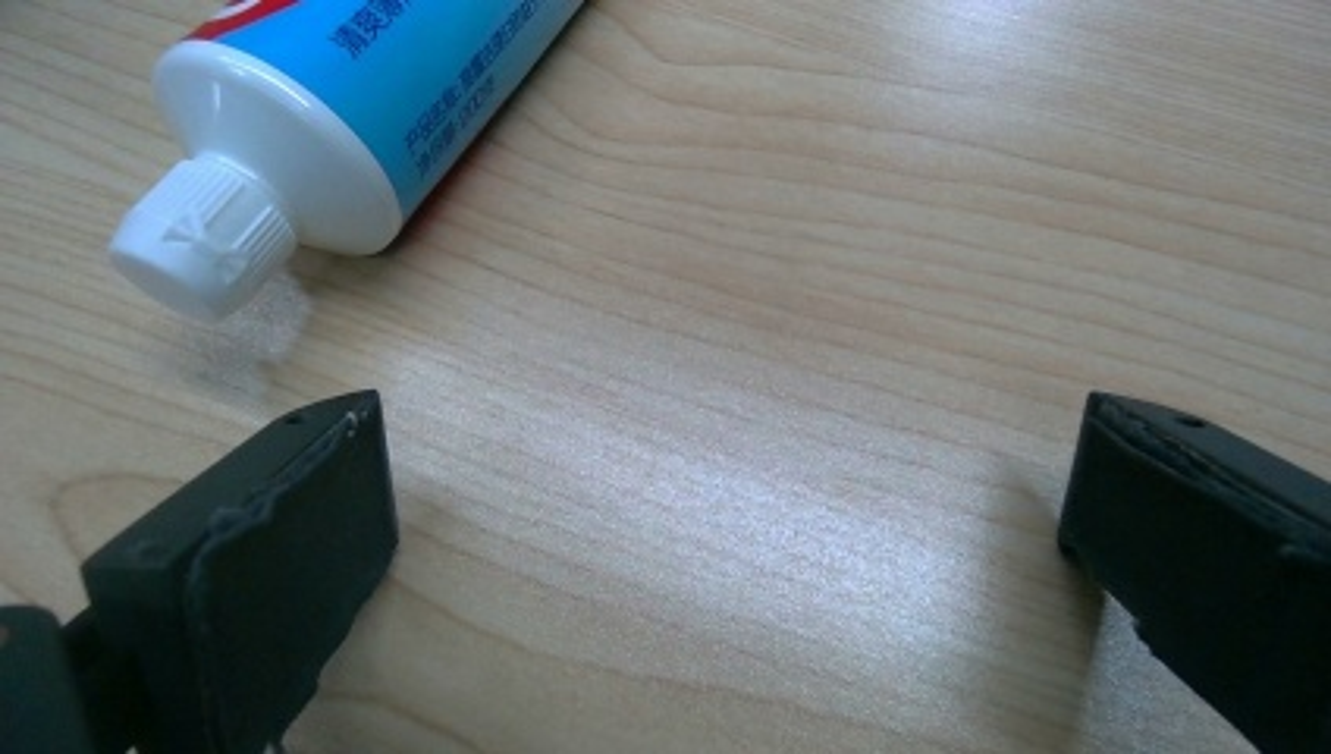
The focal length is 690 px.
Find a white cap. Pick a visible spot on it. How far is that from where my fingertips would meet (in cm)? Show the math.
Where the fingertips would meet: pixel (718, 416), depth ≈ 11.2 cm
White cap: pixel (205, 237), depth ≈ 8.9 cm
Forward = object depth − fingertip depth = 8.9 − 11.2 = -2.3 cm
Right of the fingertips ≈ -6.9 cm
Down from the fingertips ≈ -2.5 cm
Straight-line distance = √(forward² + right² + down²) = √((-2.3)² + (-6.9)² + (-2.5)²) = 7.7 cm
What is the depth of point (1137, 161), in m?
0.129
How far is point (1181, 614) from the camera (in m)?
0.066
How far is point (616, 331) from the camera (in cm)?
11.4
